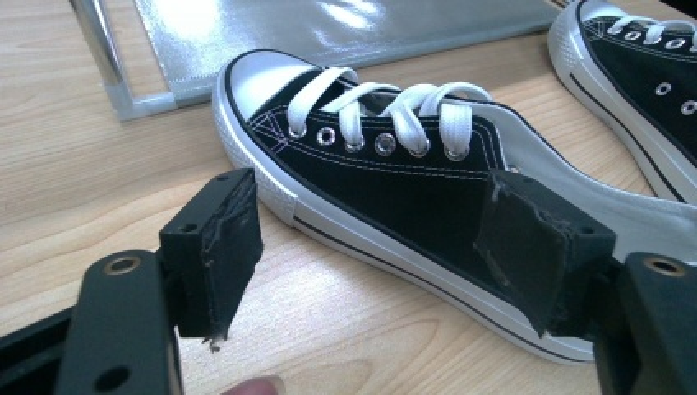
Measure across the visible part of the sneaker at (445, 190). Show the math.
Actual size ≈ 9.0 cm
Opposite edges: (401, 276), (492, 102)
Apparent size = sqrt((492 - 401)^2 + (276 - 102)^2) = 196 px
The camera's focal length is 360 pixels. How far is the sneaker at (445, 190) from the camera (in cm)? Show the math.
Distance from the camera = focal length * actual size / apparent size = 360 * 9.0 / 196 = 16.5 cm
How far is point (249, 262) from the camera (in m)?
0.097
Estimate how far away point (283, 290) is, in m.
0.173
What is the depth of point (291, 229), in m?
0.193
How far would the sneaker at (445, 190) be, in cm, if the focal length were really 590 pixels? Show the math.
Distance from the camera = focal length * actual size / apparent size = 590 * 9.0 / 196 = 27.1 cm
